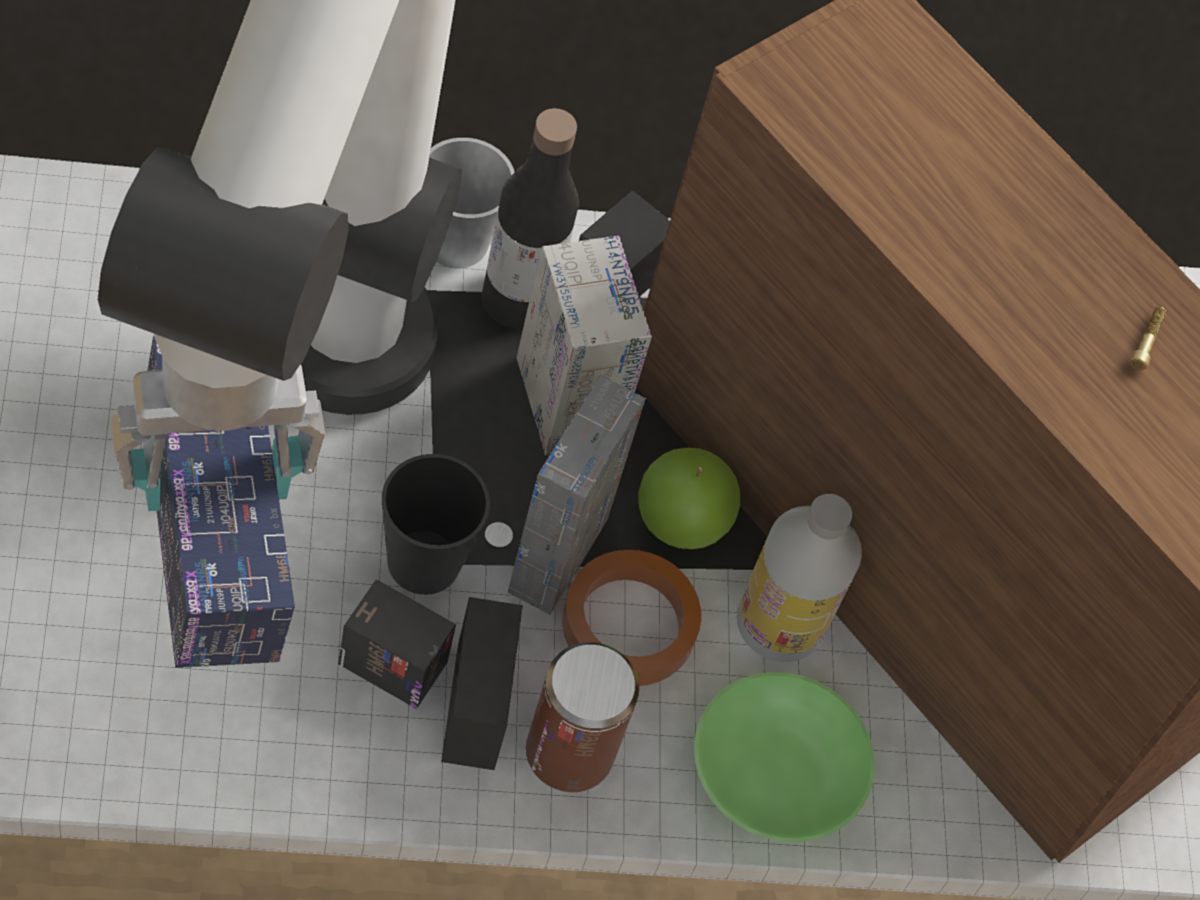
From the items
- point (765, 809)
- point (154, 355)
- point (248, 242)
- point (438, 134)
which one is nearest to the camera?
point (248, 242)

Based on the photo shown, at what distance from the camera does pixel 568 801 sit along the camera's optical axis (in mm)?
1916

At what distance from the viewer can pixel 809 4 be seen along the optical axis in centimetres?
239.3

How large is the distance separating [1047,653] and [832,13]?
1.525 feet

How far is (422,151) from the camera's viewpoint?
1836 millimetres

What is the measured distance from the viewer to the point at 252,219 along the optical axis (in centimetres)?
148.8

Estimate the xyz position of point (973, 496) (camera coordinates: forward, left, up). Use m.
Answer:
(1.783, -0.253, -0.031)

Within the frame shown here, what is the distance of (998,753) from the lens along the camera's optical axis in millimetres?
1932

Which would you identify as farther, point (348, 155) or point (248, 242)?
point (348, 155)

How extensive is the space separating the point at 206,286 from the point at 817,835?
2.212 ft

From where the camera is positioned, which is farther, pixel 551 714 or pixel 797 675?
pixel 797 675

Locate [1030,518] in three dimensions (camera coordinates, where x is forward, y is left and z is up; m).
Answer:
(1.740, -0.284, -0.045)

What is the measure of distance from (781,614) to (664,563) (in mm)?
110

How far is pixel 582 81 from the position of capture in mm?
2492

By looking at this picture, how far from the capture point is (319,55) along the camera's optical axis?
1494 mm

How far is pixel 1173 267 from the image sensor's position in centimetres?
175.2

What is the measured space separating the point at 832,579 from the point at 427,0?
1.692ft
